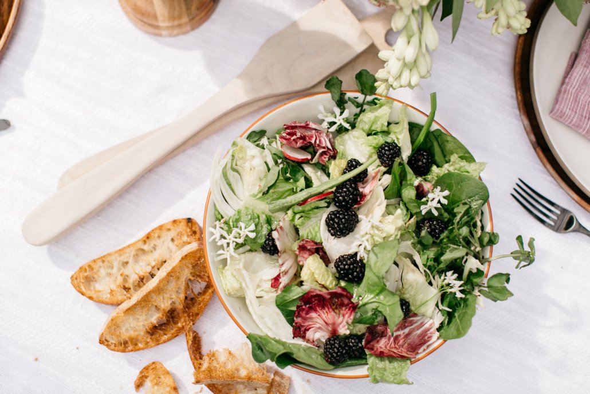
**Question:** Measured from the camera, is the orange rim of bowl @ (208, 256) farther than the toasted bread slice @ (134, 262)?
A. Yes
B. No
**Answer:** B

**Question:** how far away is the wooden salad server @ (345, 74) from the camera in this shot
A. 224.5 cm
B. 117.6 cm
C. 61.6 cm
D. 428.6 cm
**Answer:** C

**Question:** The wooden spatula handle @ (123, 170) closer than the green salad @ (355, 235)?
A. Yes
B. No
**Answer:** B

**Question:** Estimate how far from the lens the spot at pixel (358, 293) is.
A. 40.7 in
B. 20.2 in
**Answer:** B

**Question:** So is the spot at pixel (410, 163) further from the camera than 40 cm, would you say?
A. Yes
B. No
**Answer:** A

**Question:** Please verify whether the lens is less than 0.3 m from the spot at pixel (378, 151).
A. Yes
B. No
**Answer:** B

